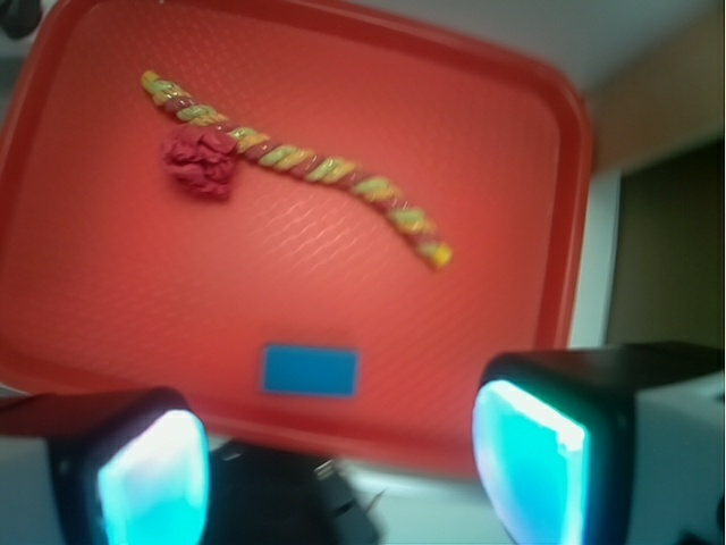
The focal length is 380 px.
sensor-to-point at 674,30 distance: 0.203m
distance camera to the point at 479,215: 0.273m
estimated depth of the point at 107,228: 0.240m
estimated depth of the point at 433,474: 0.260m
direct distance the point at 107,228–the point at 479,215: 0.258m
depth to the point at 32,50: 0.234m
